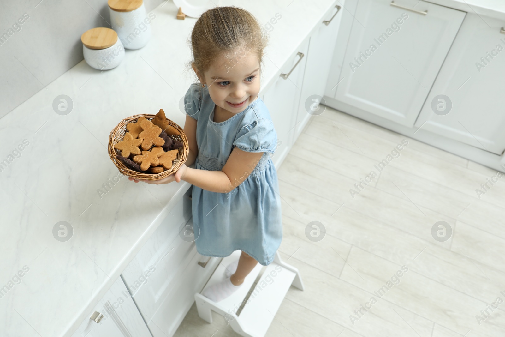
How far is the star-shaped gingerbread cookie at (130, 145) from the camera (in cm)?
77.2
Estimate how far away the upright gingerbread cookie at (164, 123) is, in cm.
83.3
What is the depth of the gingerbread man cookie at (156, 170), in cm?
74.6
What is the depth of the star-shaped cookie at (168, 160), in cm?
76.2
